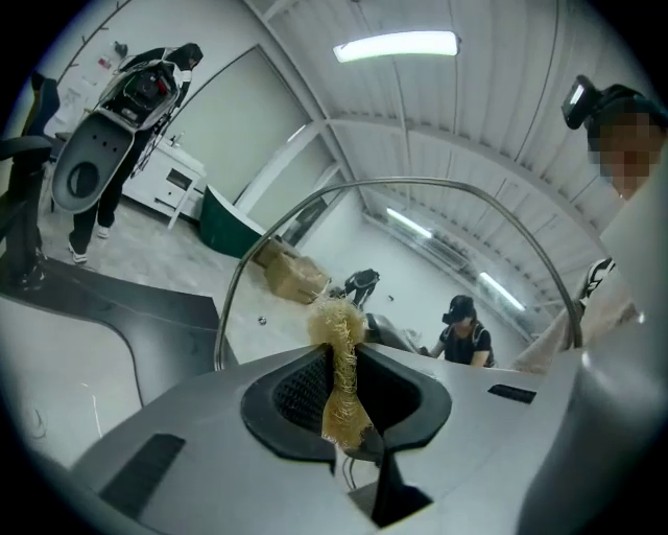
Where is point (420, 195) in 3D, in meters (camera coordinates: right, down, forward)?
(1.578, -1.393, 2.773)

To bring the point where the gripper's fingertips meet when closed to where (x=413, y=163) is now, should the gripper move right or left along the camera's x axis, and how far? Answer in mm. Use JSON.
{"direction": "right", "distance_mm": 1191}

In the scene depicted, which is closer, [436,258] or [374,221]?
[436,258]

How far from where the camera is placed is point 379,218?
4633 mm

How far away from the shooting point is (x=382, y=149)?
2.372m

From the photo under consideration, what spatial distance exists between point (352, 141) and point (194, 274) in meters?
3.371

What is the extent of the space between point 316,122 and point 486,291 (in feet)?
17.270

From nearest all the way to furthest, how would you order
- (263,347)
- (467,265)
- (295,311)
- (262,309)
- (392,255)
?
1. (263,347)
2. (262,309)
3. (295,311)
4. (467,265)
5. (392,255)

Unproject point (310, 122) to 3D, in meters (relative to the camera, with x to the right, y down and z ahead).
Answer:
(-0.529, -2.605, 2.258)

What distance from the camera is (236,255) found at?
2.148 metres

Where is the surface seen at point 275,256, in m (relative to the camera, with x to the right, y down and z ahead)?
(-1.091, -0.171, 2.553)

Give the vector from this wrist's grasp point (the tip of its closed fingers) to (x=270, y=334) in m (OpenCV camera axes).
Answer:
(-0.717, 0.650, 1.371)

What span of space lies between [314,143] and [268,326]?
320.8cm

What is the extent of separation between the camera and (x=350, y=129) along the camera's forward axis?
7.676 ft

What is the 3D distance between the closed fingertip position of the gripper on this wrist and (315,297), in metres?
2.682

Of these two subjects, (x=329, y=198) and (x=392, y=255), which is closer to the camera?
(x=329, y=198)

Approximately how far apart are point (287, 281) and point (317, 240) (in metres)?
2.178

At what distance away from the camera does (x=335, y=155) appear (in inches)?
117.03

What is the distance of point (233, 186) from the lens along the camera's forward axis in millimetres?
2136

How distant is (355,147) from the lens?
279.5 centimetres

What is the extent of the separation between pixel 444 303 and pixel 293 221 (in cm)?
426.4

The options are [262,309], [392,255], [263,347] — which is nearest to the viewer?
[263,347]

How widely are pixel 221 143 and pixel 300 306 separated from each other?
9.125ft

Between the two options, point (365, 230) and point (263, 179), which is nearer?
point (263, 179)

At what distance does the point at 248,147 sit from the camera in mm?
1919

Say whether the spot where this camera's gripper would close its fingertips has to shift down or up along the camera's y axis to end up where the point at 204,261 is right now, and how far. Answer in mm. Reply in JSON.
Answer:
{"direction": "up", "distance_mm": 110}

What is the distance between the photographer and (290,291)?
2305 mm
